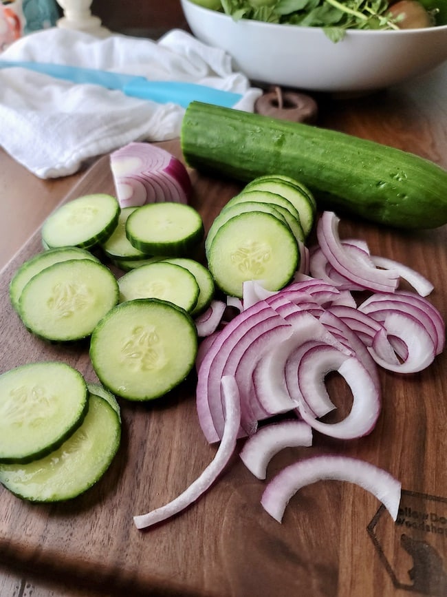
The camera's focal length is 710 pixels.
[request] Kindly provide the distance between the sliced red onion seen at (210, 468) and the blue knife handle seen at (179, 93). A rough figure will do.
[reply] The Euclidean distance from the sliced red onion seen at (210, 468) to the blue knife handle seen at (179, 93) measures 0.31 metres.
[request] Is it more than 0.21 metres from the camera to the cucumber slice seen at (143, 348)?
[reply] Yes.
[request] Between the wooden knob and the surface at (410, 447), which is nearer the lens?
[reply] Of the surface at (410, 447) and the wooden knob, the one in front from the camera's view is the surface at (410, 447).
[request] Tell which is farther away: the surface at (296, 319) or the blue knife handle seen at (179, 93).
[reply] Of the two, the surface at (296, 319) and the blue knife handle seen at (179, 93), the farther is the blue knife handle seen at (179, 93).
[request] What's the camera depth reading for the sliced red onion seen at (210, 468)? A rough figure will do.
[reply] The image puts the sliced red onion seen at (210, 468) at a depth of 0.31 metres.
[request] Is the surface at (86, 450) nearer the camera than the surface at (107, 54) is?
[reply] Yes.
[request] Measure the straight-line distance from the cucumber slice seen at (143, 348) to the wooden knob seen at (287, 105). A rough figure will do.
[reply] The estimated distance from the wooden knob seen at (287, 105) to the cucumber slice seen at (143, 348) is 0.26 metres.
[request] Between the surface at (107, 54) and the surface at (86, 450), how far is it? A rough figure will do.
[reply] The estimated distance from the surface at (107, 54) to the surface at (86, 450) is 0.37 metres.
